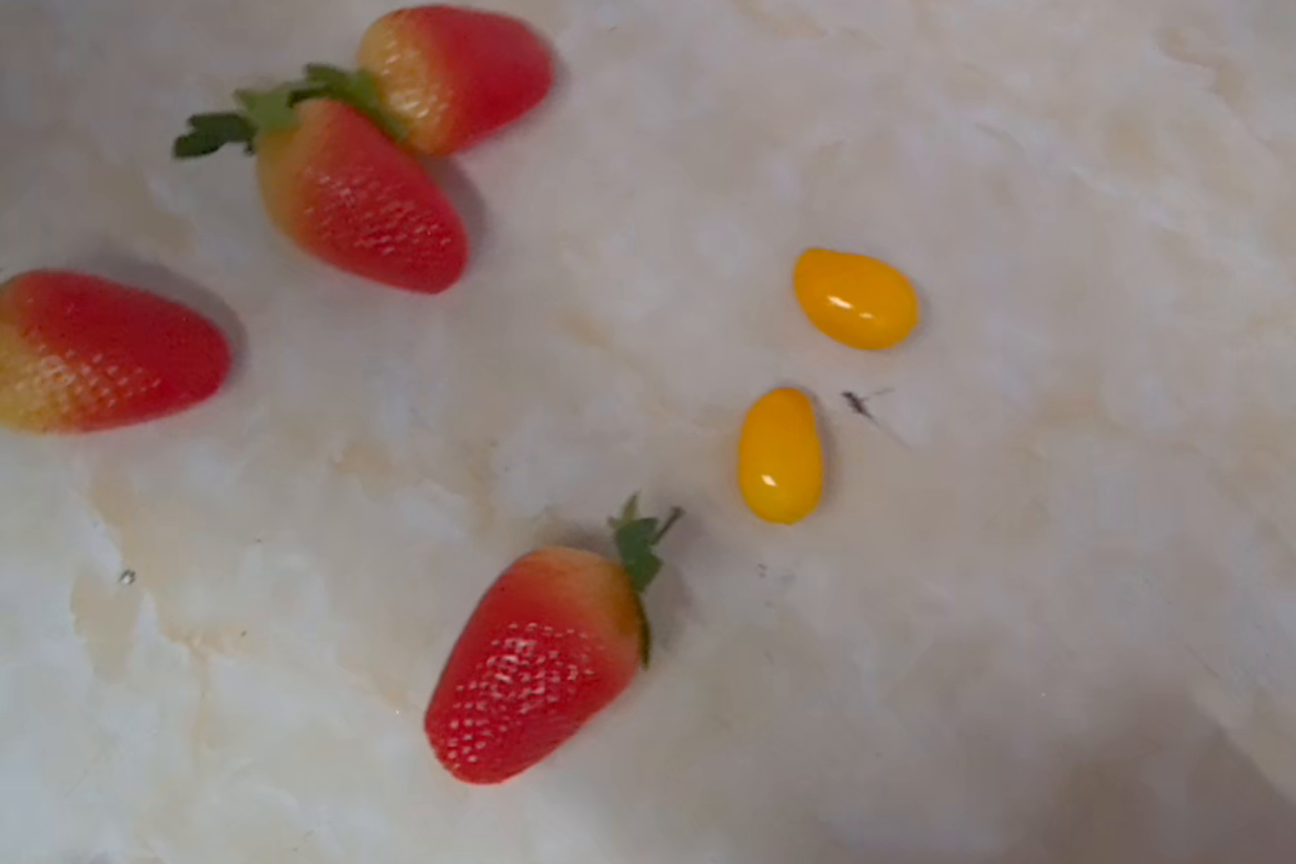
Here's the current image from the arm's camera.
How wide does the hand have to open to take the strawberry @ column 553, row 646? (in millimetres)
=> 39 millimeters.
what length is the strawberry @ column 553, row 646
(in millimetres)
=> 90 millimeters.
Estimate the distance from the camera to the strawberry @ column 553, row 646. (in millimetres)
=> 228 millimeters.
